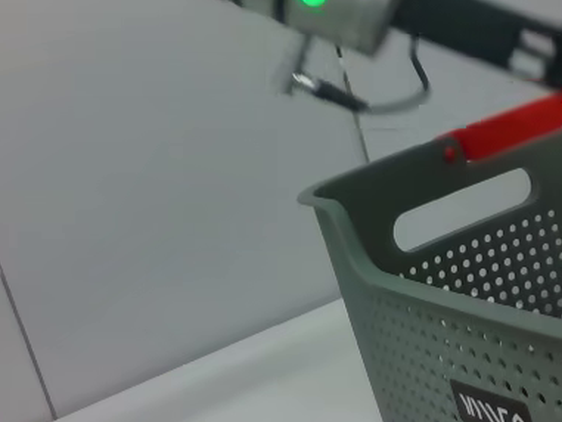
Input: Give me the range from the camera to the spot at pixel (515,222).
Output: Depth: 608 mm.
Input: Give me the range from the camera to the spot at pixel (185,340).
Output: Depth: 903 mm.
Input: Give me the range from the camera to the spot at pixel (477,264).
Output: Depth: 598 mm.
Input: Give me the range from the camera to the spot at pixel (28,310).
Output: Depth: 852 mm.
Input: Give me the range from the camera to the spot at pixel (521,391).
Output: Depth: 374 mm.
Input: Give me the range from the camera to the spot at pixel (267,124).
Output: Depth: 906 mm.
